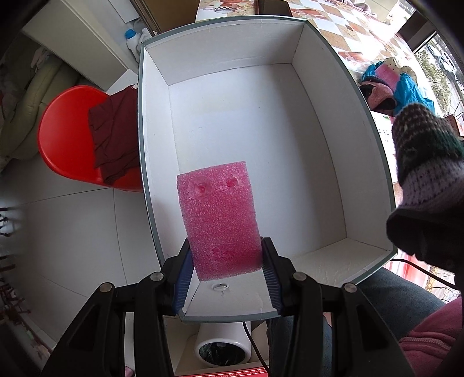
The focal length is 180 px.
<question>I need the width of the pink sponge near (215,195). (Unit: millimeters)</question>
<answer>approx. 42 mm</answer>
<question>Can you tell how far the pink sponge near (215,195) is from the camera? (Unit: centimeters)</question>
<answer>approx. 10.2 cm</answer>
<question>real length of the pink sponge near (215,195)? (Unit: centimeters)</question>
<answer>approx. 6.8 cm</answer>
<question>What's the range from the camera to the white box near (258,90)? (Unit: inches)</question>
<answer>approx. 8.4 in</answer>
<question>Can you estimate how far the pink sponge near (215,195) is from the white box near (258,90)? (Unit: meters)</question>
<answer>approx. 0.193 m</answer>
